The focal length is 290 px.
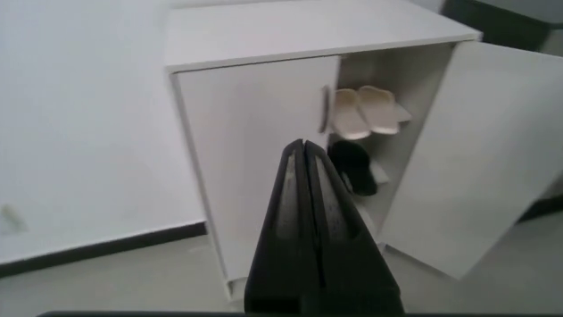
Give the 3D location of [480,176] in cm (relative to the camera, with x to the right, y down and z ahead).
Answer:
(38.3, 3.5, 56.3)

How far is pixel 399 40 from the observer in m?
0.401

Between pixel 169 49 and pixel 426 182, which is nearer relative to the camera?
pixel 169 49

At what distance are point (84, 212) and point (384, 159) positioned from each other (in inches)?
31.54

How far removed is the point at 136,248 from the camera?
0.904 m

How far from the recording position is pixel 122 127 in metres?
0.647

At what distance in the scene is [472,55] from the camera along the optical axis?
448 mm

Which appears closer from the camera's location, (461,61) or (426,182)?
(461,61)

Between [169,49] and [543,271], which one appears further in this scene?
[543,271]

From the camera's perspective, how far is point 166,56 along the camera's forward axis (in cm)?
34.5

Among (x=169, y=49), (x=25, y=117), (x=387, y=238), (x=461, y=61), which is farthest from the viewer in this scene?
(x=387, y=238)

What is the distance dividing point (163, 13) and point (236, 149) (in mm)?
298

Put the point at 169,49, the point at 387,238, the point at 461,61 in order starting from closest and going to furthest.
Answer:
the point at 169,49 → the point at 461,61 → the point at 387,238

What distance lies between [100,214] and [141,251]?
0.602ft

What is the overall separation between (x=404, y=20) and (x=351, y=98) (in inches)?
6.76

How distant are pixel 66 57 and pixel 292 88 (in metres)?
0.438

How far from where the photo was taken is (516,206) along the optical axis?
1.881 feet

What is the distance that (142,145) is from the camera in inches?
27.10

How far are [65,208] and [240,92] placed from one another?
2.181 ft

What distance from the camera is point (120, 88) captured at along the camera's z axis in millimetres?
592

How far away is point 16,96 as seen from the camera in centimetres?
55.4

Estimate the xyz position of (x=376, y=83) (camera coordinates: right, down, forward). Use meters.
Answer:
(0.232, -0.182, 0.716)

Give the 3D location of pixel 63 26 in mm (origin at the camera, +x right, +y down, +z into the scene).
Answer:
(-375, -227, 503)
